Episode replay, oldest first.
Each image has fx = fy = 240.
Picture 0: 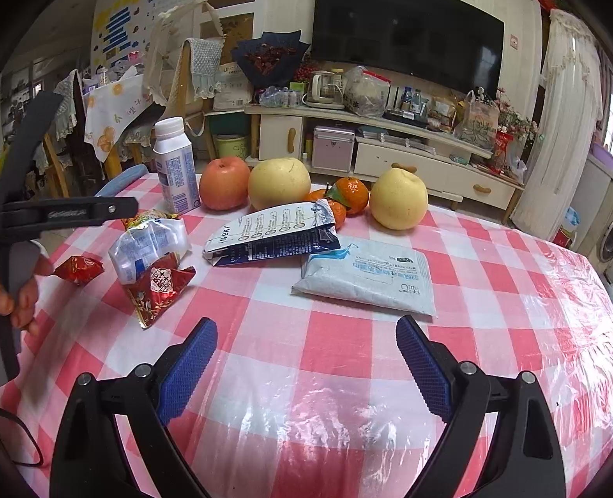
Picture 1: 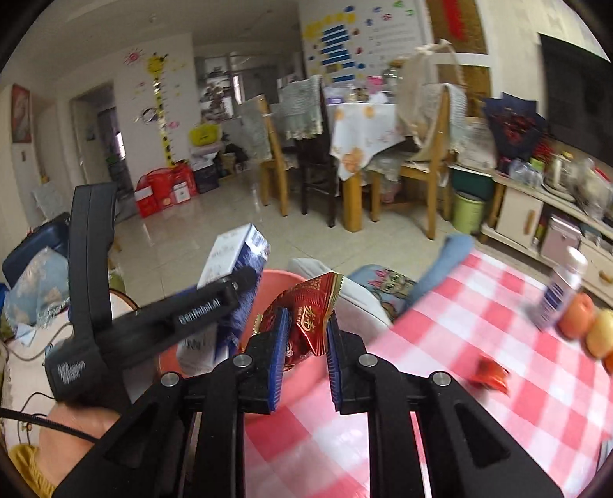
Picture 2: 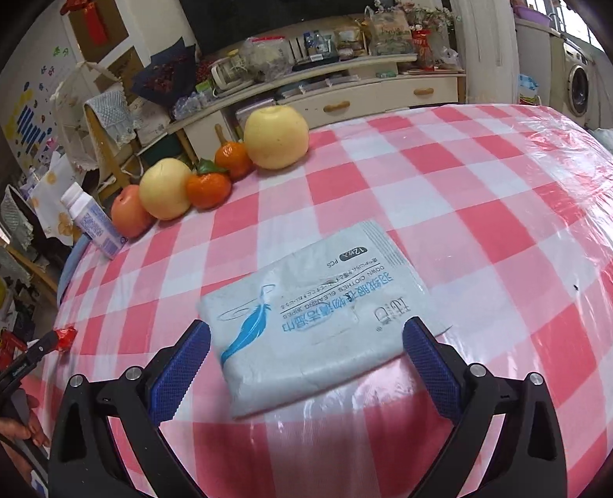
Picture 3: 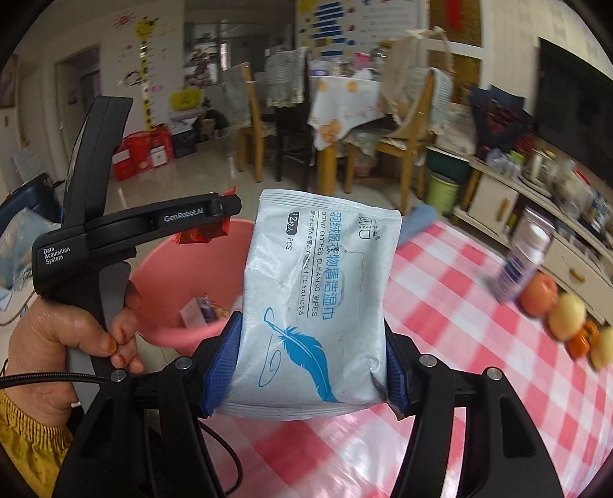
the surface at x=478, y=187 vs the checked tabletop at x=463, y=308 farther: surface at x=478, y=187
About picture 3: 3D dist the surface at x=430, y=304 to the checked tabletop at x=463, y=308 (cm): 5.8
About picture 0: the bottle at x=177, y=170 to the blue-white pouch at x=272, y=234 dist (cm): 16.9
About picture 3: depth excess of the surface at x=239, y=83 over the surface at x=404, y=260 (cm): 92.2
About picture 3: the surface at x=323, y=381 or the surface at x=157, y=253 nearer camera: surface at x=323, y=381
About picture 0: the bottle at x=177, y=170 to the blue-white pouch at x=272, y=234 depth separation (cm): 4.4
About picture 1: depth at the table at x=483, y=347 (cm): 24.3
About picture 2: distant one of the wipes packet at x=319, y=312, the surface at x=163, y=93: surface at x=163, y=93
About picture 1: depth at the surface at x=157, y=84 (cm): 209.6
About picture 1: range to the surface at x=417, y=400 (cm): 6.0
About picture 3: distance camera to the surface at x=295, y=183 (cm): 169.6
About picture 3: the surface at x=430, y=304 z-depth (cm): 30.5
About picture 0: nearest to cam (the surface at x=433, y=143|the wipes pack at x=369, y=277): wipes pack at x=369, y=277
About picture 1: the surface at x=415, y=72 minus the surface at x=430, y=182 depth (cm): -34.7
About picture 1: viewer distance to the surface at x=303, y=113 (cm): 119.8
